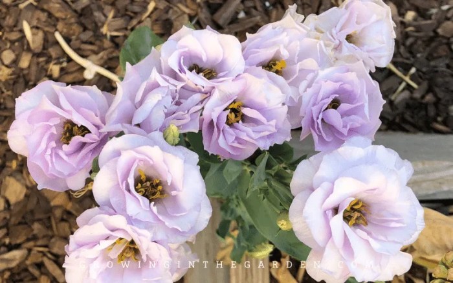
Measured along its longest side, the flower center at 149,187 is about 17 millimetres.
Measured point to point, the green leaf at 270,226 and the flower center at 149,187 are 118 millimetres apart.
